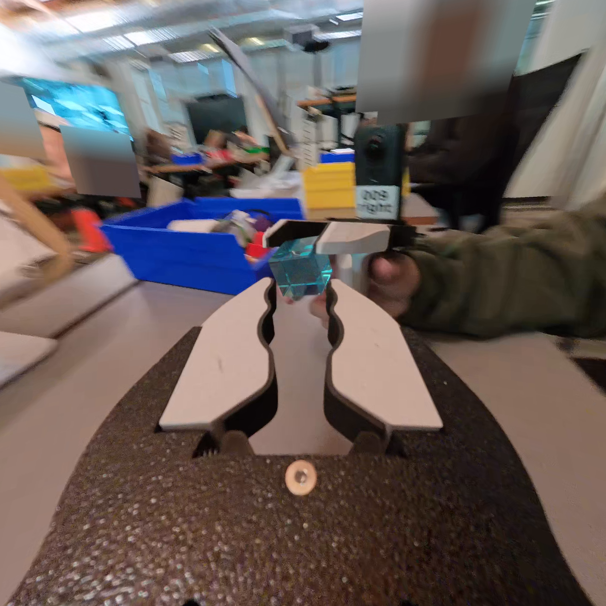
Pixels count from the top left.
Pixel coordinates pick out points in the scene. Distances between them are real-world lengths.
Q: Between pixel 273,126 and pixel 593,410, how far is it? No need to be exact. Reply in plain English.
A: About 117 cm, straight-line.
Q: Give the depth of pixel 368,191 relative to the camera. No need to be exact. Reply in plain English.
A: It's 24 cm away.
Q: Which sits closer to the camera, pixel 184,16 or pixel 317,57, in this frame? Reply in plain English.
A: Pixel 317,57 is closer.
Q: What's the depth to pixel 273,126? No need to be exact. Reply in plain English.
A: It's 100 cm away.
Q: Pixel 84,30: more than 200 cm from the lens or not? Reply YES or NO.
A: YES.
